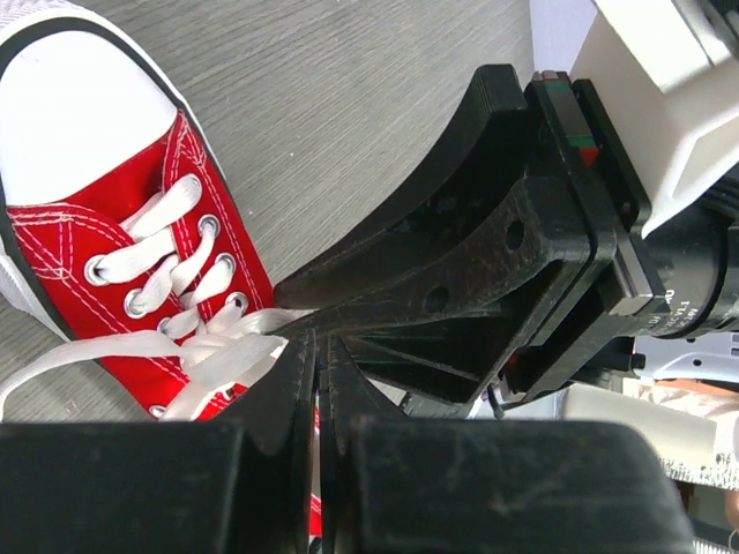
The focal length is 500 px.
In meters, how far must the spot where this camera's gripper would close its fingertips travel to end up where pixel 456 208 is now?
0.062

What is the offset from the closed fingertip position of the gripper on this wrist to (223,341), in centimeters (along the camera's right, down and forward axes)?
(-3.4, 0.4, 2.1)

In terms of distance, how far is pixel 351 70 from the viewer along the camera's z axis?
0.314m

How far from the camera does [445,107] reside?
1.407ft

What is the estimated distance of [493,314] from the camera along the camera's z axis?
0.471ft

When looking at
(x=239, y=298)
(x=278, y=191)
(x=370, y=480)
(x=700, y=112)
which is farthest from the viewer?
(x=278, y=191)

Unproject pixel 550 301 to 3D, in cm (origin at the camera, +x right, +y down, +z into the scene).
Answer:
(4.5, 0.6, 13.0)

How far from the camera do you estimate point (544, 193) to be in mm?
120

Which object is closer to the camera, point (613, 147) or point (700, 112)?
point (700, 112)

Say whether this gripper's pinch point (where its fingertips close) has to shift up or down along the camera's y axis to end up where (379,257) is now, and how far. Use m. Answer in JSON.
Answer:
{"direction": "up", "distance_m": 0.025}

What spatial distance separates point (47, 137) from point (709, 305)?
0.194 m

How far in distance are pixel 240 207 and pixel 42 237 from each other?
0.120 metres

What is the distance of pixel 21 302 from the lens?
0.484 ft

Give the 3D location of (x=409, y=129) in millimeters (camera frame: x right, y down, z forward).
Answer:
(29, -111, 380)

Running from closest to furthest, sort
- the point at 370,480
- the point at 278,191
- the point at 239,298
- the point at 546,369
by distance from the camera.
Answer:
the point at 370,480 → the point at 546,369 → the point at 239,298 → the point at 278,191

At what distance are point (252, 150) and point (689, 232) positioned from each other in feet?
0.616

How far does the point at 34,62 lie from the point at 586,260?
5.74 inches

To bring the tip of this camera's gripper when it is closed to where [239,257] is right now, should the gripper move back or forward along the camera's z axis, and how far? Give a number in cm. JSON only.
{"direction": "forward", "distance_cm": 4.3}

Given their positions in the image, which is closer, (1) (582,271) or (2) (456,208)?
(1) (582,271)

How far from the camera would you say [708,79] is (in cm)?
10.2

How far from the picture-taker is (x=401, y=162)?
0.376m

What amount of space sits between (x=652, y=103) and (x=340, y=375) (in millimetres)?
92

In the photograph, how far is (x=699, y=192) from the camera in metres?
0.115

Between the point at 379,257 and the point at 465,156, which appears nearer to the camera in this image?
the point at 465,156

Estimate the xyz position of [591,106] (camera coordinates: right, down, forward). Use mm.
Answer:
(58, -44, 136)

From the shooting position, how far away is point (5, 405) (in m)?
0.163

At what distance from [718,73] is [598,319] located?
0.059 metres
